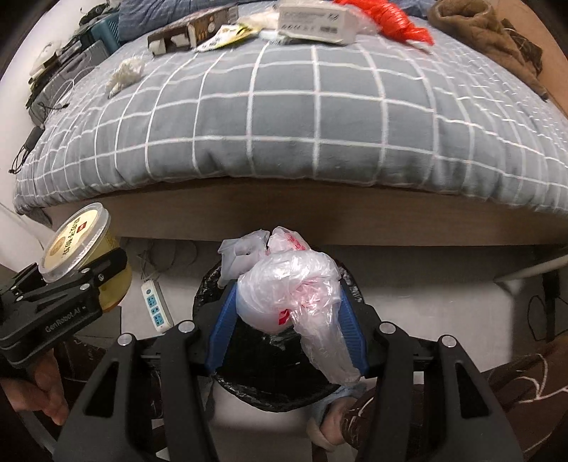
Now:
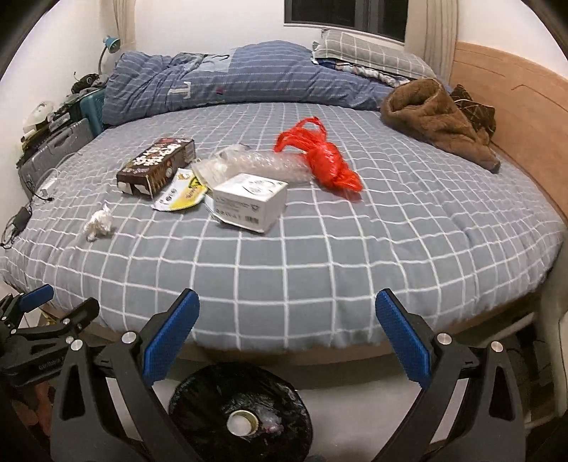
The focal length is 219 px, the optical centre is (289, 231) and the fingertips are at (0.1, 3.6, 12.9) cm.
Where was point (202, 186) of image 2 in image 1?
[254, 29]
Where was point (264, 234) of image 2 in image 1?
[342, 45]
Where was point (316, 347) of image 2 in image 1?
[410, 178]
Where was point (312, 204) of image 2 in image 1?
[384, 45]
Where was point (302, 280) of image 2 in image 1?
[397, 84]
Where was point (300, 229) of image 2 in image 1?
[381, 51]
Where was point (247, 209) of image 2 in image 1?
[324, 18]
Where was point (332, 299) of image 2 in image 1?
[432, 111]
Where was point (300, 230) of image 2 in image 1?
[380, 52]
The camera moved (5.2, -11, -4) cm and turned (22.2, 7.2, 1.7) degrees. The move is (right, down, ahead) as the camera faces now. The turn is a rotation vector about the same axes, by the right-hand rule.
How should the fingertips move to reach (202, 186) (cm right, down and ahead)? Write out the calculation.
Match in image 1: (254, 29)
Lens distortion: too large to triangulate
Estimated depth ≈ 32.9 cm
Right of the camera ≈ -14.0 cm
Down from the camera ≈ -7.4 cm
From the fingertips = (right, down, depth) − fingertips = (-14.0, -7.4, 32.9) − (0.1, 3.6, 12.9) = (-14.1, -11.0, 20.0) cm
If I closed now, would that point be between the fingertips? no
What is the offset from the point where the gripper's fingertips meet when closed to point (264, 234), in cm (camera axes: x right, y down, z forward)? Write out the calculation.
Match in image 1: (342, 45)
Lens distortion: too large to triangulate
Estimated depth ≈ 25.3 cm
Right of the camera = (x − centre x) × depth / focal length = (264 − 289) × 25.3 / 219 = -2.9 cm
Down from the camera = (y − centre y) × depth / focal length = (234 − 231) × 25.3 / 219 = 0.3 cm
From the fingertips = (right, down, depth) − fingertips = (-2.9, 0.3, 25.3) − (0.1, 3.6, 12.9) = (-3.0, -3.3, 12.4) cm
If I closed now, would that point be between the fingertips? no
